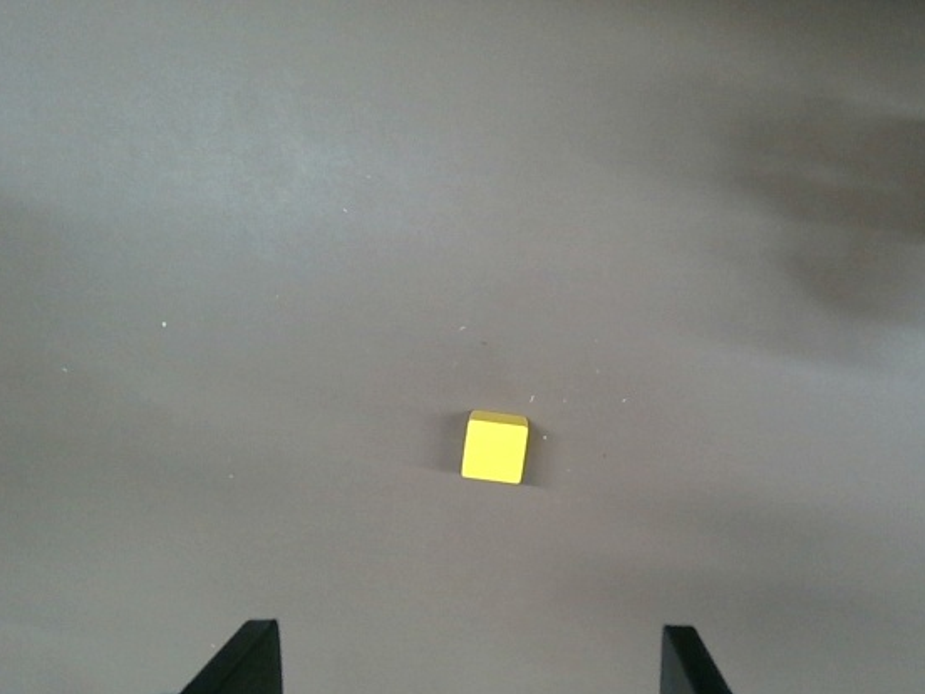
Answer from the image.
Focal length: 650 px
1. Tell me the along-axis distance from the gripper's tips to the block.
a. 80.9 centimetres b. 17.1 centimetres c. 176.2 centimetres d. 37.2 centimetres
d. 37.2 centimetres
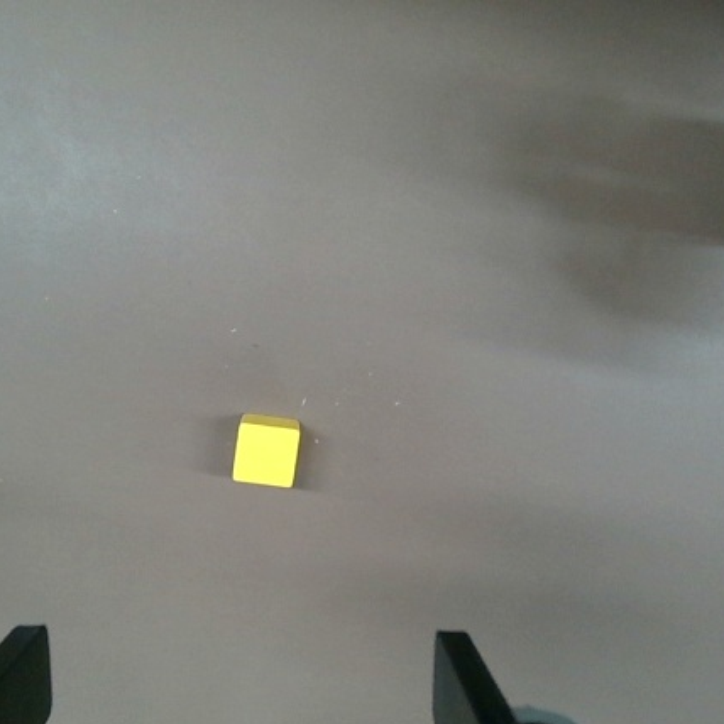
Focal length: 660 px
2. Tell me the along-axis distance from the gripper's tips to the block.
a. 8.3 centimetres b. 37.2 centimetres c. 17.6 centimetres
b. 37.2 centimetres
